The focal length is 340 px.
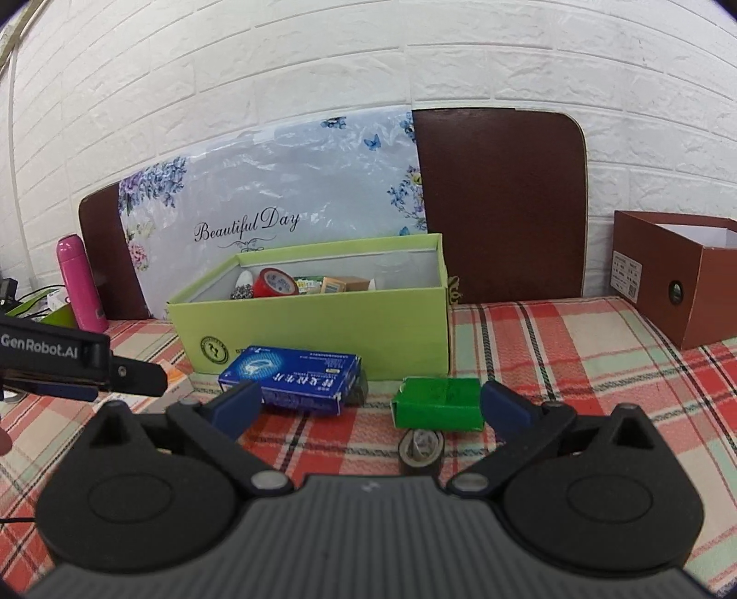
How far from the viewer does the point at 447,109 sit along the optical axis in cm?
34.4

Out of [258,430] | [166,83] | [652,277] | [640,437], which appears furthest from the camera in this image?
[166,83]

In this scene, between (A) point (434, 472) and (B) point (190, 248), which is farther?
(B) point (190, 248)

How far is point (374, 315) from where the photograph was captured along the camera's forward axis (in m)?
0.270

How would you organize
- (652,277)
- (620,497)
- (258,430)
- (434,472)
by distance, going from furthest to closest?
(652,277), (258,430), (434,472), (620,497)

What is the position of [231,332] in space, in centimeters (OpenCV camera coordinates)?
(-13.0, 3.2, 30.5)

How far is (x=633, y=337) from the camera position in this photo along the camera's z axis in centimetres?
27.6

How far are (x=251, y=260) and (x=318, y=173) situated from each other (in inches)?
5.86

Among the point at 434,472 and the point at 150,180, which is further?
the point at 150,180

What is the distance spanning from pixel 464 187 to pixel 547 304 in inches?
6.70

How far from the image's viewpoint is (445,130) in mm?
353

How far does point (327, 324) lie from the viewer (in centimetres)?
28.1

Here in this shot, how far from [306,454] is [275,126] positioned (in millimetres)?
383

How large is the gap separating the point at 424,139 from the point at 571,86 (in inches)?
8.56

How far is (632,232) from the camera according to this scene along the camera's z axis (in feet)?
1.041

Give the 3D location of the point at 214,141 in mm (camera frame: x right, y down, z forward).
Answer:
(-218, -222, 413)

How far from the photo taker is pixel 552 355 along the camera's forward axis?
289 mm

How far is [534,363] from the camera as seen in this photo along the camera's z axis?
0.283 m

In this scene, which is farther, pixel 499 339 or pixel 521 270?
pixel 521 270

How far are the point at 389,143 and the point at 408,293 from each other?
20.7cm

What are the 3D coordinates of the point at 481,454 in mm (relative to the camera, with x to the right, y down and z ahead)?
(78, 109, 212)

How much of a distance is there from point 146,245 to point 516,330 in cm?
54.4

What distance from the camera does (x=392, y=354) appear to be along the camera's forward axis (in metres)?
0.285
